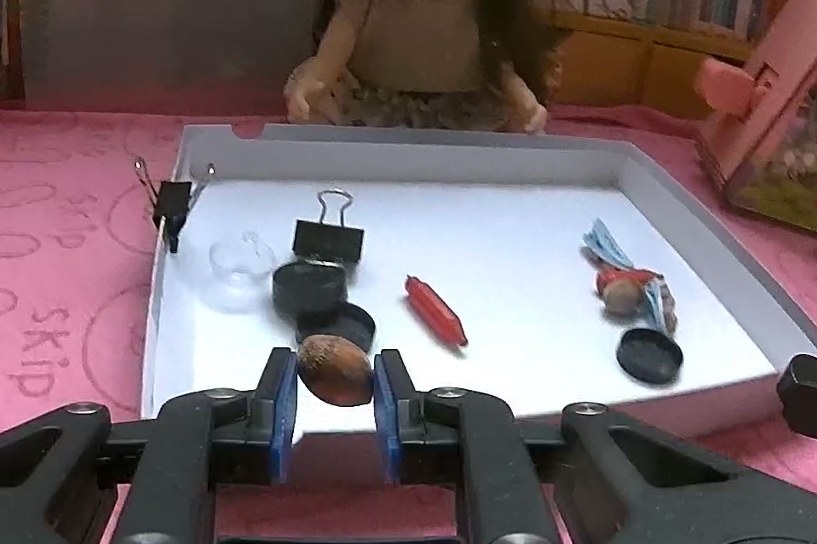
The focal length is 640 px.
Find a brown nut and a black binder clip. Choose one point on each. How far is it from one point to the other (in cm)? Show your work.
Brown nut: at (335, 368), depth ≈ 14.8 cm
Black binder clip: at (321, 241), depth ≈ 30.0 cm
Gap in the image plane ≈ 2.4 cm
Depth gap = 30.0 − 14.8 = 15.2 cm
Straight-line distance = √(gap in the image plane² + depth gap²) = √(2.4² + 15.2²) = 15.4 cm
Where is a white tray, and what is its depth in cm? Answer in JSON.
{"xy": [491, 218], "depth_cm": 37.4}
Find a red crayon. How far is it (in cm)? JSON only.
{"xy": [425, 303], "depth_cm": 28.4}
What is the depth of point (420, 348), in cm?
27.1
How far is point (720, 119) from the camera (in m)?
0.464
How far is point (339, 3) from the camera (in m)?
0.434
